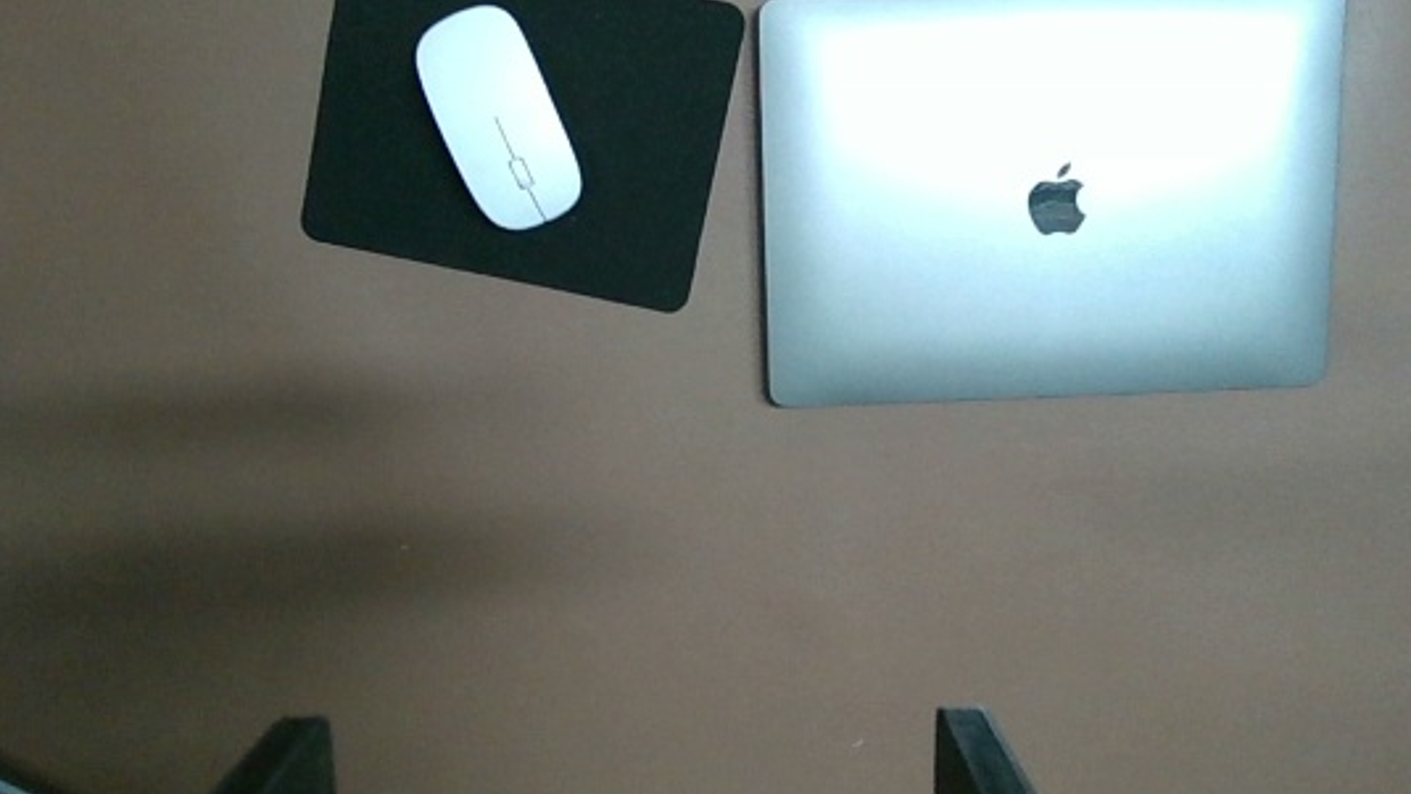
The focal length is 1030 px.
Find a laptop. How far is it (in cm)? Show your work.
Position in the image: (1032, 191)
Edges: (763, 202), (1332, 187)
Size in the image = √((1332 − 763)² + (202 − 187)²) = 569 px
Actual size ≈ 30.1 cm
Depth = focal length × actual size ÷ size in the image = 1030 × 30.1 ÷ 569 = 54.5 cm
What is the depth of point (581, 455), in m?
0.555
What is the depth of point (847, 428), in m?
0.555
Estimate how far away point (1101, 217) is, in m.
0.533
